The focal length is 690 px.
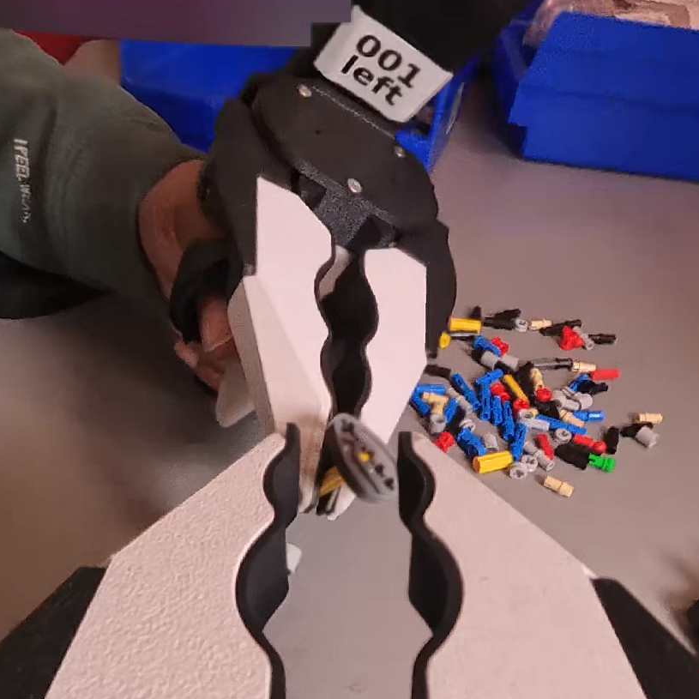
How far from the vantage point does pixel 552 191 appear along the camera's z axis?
1.827ft

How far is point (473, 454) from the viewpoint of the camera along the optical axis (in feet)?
0.997

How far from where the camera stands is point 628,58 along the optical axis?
0.540 meters

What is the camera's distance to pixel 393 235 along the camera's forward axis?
247mm

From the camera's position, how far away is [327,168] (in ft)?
0.782

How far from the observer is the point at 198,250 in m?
0.230

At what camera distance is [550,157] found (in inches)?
23.36

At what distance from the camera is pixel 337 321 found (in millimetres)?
231
